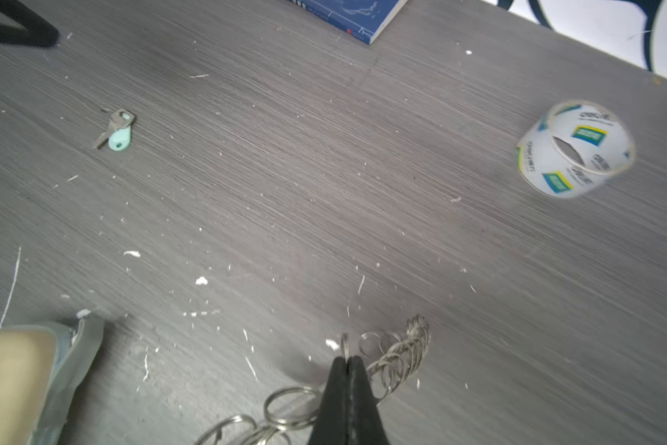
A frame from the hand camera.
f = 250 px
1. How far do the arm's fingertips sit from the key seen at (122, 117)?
37.1 cm
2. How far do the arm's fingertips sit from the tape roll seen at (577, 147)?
36.6 cm
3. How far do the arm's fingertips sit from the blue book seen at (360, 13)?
40.8 cm
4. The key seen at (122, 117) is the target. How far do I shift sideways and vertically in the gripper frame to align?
25.9 cm to the left, 5.8 cm up
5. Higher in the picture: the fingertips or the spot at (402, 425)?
the fingertips
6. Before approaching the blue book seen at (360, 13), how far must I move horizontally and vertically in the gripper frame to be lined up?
2.2 cm to the right, 17.1 cm up
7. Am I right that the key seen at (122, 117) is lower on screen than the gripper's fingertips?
no
